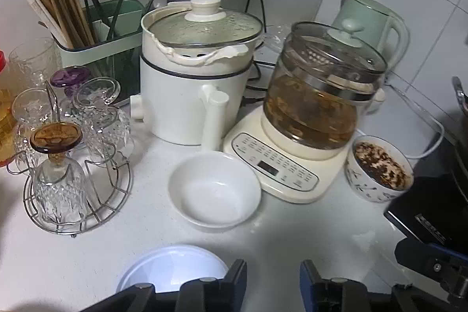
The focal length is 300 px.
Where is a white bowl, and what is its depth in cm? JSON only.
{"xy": [214, 188], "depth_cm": 41.4}
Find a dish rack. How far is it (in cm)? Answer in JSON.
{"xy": [111, 190], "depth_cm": 35.9}
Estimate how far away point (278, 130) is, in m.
0.434
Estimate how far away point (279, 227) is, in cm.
40.8
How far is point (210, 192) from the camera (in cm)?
41.1
